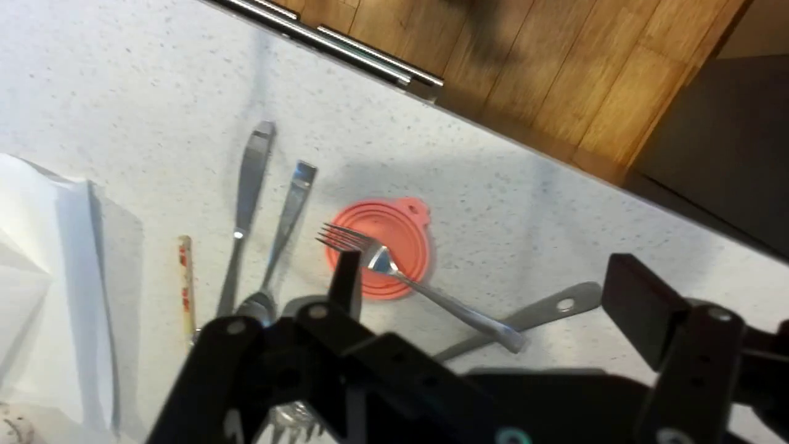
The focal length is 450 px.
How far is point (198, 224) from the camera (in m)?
0.42
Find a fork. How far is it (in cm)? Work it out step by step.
Location: (343, 239)
Opposite edges: (323, 226), (524, 342)
Apparent span = √((524 − 323)² + (342 − 226)²) = 232 px
Actual span ≈ 20.2 cm
Distance = focal length × actual span ÷ apparent span = 450 × 20.2 ÷ 232 = 39.2 cm
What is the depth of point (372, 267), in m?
0.39
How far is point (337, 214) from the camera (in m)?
0.39
